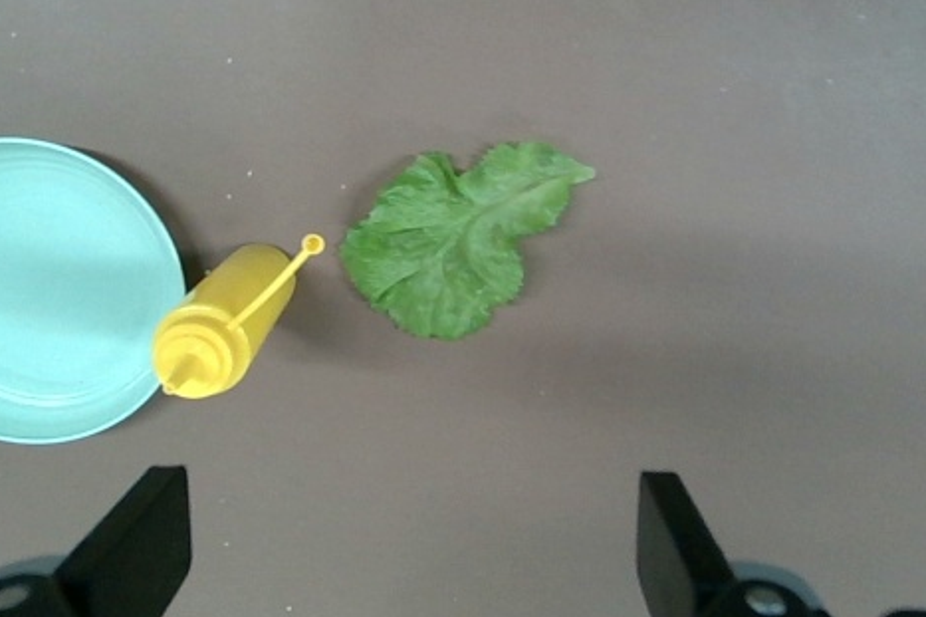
Need depth of the mint-green plate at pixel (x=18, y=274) from the camera.
0.494 metres
Looking at the gripper, is the mint-green plate off to its left or its right?
left
How far sideways must you move the gripper to be aligned with the yellow squeeze bottle?
left by 0.111 metres
How much more forward travel do the fingers need to be level with the yellow squeeze bottle?
0.197 metres
